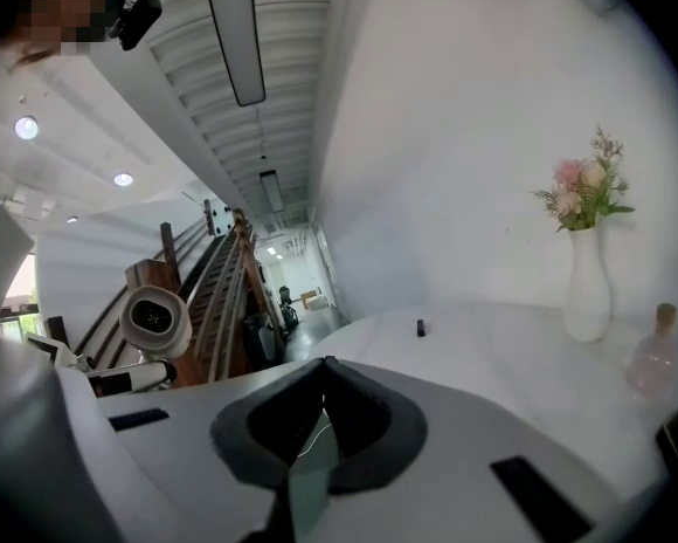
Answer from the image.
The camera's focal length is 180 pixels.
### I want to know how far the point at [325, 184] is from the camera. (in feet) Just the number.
6

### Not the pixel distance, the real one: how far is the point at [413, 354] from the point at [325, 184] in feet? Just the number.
6

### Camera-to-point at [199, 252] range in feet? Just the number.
10

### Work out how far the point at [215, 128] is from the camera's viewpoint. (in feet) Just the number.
4

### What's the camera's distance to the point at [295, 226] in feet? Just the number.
13

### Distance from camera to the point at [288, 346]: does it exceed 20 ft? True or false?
False

